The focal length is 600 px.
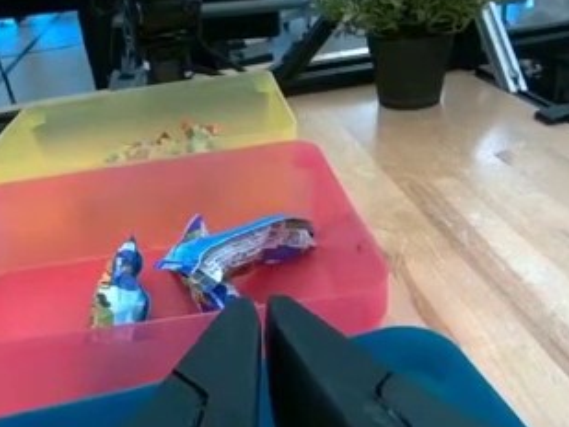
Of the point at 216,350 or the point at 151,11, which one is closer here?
the point at 216,350

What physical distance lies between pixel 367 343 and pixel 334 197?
0.435 ft

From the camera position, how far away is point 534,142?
58.2 cm

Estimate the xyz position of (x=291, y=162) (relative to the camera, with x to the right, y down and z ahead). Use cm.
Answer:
(0.4, -3.6, 43.3)

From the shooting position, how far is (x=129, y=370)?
0.268 meters

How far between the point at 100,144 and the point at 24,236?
0.212 m

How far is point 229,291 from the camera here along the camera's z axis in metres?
0.367

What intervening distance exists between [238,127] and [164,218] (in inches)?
7.60

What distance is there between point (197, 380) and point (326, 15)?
0.626 metres

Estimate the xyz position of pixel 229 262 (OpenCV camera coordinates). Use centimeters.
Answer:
(-3.5, 3.0, 37.1)

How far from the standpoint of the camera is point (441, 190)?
508 mm

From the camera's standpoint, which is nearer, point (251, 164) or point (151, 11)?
point (251, 164)

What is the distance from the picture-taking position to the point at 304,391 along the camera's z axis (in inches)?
3.23

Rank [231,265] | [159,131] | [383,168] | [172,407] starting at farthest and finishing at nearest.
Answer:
[159,131]
[383,168]
[231,265]
[172,407]

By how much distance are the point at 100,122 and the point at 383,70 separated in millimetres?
318

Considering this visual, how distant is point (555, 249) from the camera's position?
16.46 inches

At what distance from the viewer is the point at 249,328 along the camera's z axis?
0.091 m

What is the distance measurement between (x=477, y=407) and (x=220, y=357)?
162 millimetres

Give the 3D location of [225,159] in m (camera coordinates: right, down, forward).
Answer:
(-0.044, -0.040, 0.434)

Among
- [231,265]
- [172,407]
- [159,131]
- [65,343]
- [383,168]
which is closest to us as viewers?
[172,407]

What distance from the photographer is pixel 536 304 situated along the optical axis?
1.207 feet

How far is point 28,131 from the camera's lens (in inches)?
23.15
